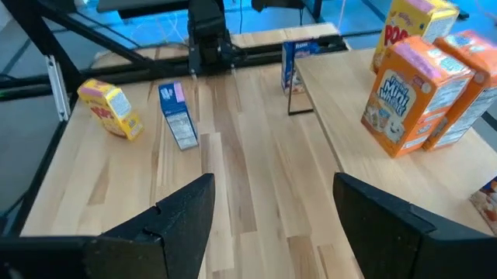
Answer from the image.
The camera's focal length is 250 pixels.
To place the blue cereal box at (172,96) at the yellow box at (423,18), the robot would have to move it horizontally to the right in the image.
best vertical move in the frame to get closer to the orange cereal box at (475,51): up
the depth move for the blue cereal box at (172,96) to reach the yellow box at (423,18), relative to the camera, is closer
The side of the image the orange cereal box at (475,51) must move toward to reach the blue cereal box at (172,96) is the left.
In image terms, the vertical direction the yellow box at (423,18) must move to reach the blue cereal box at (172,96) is down.
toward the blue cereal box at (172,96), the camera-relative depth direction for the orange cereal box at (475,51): farther
